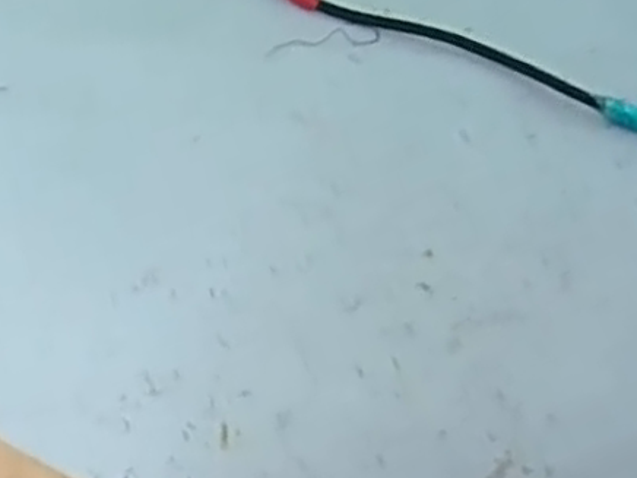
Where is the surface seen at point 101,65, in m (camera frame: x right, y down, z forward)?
(-0.112, -0.090, 0.504)

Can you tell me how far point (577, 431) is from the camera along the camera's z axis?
1.312 feet

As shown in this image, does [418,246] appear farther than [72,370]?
Yes

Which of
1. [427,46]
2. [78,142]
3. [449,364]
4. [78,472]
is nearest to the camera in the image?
[78,472]

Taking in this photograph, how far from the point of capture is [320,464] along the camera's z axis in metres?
0.385

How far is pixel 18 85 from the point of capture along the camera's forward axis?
0.492 metres

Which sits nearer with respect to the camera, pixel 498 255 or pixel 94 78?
pixel 498 255

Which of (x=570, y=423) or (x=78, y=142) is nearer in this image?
(x=570, y=423)

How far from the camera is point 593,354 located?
1.392 ft

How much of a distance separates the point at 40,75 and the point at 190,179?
0.105 meters

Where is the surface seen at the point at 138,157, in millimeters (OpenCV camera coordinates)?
(-86, -39, 469)

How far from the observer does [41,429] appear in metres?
0.384

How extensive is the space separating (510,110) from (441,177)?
2.29 inches

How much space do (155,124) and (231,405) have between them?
157 millimetres

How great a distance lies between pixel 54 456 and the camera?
1.242 feet

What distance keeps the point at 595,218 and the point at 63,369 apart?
249 millimetres

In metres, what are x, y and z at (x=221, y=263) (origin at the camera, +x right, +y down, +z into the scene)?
(-0.043, 0.010, 0.435)

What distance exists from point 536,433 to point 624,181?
0.481ft

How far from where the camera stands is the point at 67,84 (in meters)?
0.495

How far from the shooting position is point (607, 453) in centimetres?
39.6

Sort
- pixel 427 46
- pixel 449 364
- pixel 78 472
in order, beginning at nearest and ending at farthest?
pixel 78 472 < pixel 449 364 < pixel 427 46

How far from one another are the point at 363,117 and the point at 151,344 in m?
0.161

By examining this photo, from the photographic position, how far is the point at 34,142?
1.536ft
